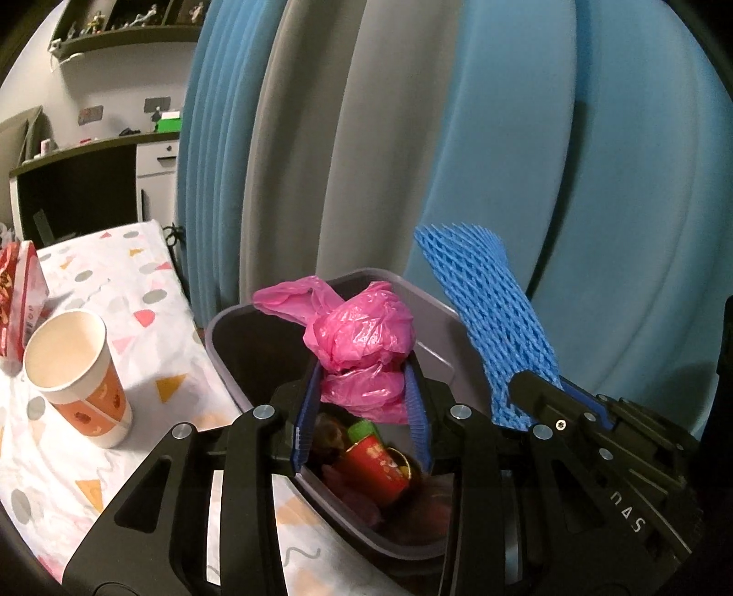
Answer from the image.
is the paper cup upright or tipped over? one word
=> Upright
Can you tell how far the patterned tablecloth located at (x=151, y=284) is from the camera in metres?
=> 0.271
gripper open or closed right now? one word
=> Open
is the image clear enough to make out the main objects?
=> Yes, the main objects are clear and reasonably well lit, though the inside of the bin is darker.
